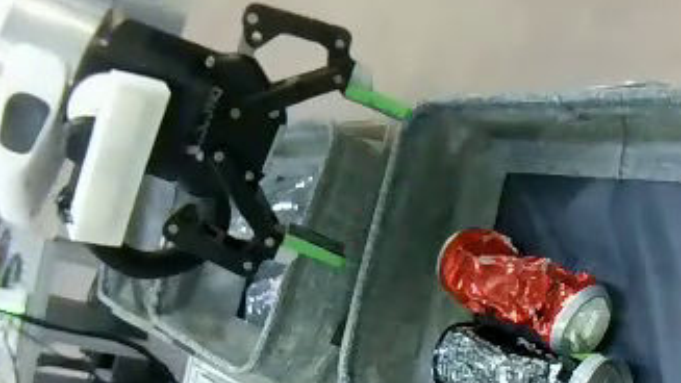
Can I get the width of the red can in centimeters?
To fit around the red can, the fingers should spread 4.5 centimetres.
